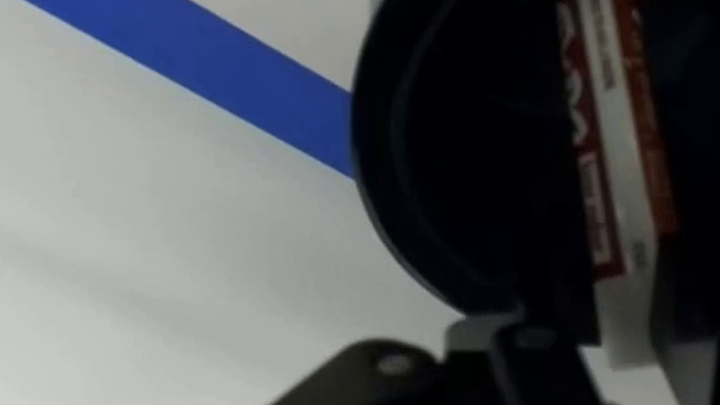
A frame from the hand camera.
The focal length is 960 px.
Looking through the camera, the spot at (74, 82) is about 26.4 cm away.
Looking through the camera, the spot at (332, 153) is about 27.3 cm away.
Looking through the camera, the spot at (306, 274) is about 29.8 cm away.
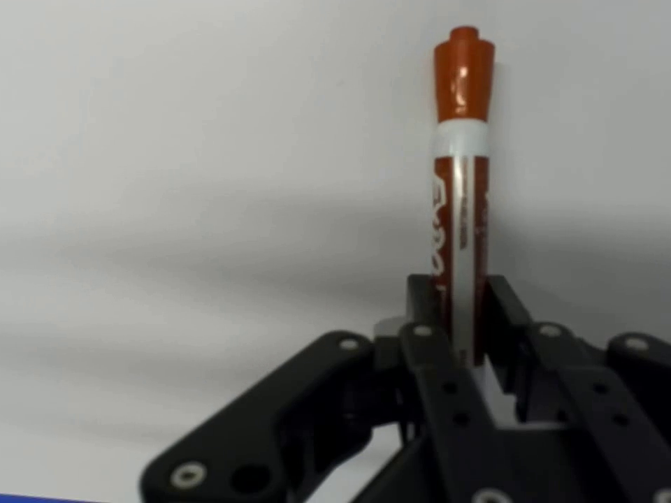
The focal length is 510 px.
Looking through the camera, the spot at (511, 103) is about 16.6 cm away.
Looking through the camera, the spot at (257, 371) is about 19.9 cm away.
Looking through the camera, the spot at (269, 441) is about 9.0 cm away.
